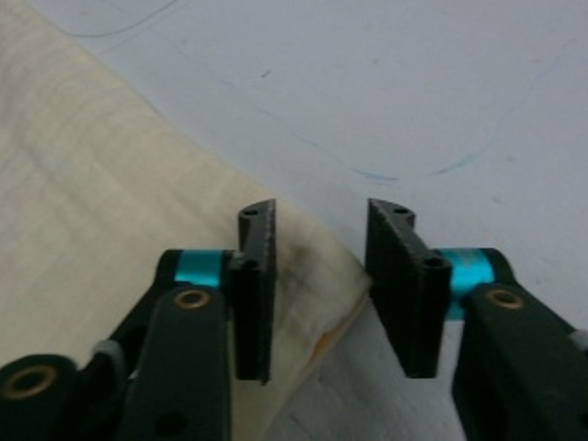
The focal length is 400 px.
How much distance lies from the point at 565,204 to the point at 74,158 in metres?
0.152

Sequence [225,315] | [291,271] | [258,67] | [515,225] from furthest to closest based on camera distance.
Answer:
[258,67] > [515,225] > [291,271] > [225,315]

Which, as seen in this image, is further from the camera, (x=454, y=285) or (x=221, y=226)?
(x=221, y=226)

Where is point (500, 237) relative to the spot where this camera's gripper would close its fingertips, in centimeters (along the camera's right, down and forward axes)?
(5.3, -0.1, 0.2)

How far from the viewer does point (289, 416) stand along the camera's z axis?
0.091 m

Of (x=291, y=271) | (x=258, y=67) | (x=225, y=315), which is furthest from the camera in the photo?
(x=258, y=67)

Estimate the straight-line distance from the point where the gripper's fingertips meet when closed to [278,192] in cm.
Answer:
2.1

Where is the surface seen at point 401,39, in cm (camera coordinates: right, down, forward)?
(4.0, -6.8, 15.1)

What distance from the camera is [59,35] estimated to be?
0.150 meters

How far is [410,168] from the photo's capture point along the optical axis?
12.5 centimetres

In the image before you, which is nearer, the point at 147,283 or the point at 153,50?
the point at 147,283

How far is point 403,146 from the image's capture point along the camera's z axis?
0.423 ft

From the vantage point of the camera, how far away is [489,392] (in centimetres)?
6.0

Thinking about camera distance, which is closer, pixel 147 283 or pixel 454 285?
pixel 454 285

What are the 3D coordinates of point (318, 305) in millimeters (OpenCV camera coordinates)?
(5, 18, 86)

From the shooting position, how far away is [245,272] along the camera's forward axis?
0.068 metres

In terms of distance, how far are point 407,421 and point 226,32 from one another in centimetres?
14.6

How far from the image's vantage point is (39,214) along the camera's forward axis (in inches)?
4.78

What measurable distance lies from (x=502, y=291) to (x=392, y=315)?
2.1cm

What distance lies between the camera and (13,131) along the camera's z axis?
136mm

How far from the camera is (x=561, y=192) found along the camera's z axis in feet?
0.394

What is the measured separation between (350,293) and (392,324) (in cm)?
1.1

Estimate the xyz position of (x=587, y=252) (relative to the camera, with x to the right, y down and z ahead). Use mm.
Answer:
(80, 9, 112)

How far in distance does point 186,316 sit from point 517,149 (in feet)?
0.377

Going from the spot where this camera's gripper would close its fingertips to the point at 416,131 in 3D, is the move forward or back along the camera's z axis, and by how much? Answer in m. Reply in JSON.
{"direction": "forward", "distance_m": 0.019}

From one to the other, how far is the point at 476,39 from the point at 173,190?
0.124m

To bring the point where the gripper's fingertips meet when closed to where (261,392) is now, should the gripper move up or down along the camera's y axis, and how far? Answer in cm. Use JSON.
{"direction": "down", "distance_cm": 2.9}
